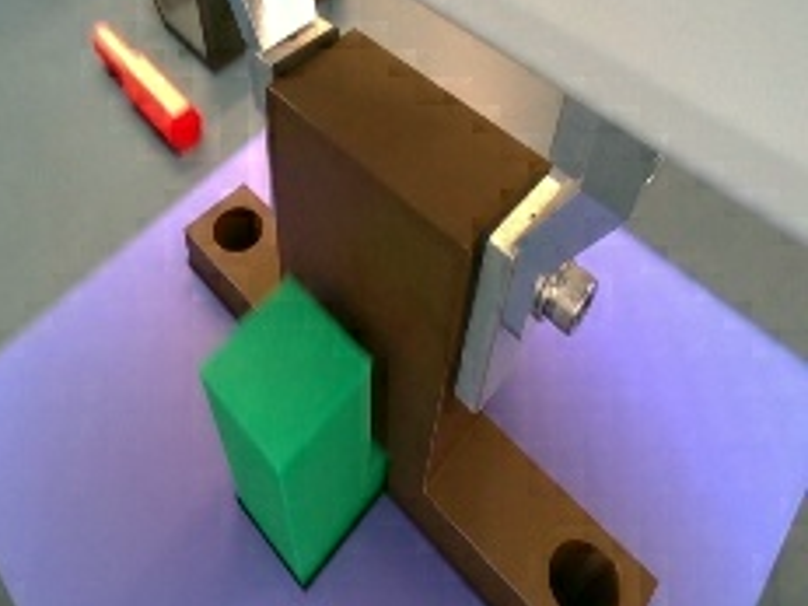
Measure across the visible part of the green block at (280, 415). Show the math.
Real size ≈ 6.1 cm
Edges: (216, 351), (367, 502)
Apparent size = sqrt((367 - 216)^2 + (502 - 351)^2) = 214 px
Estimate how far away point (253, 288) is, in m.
0.208
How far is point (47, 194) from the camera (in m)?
0.317
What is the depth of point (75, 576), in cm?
16.7
